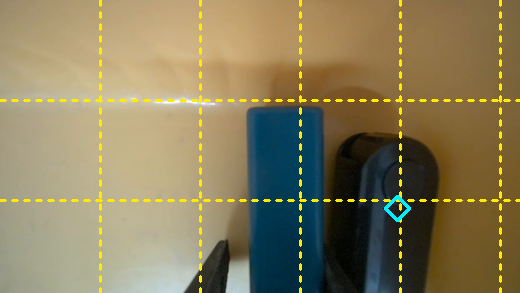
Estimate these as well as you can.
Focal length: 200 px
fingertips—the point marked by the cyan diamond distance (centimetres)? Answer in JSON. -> {"value_cm": 5.8}
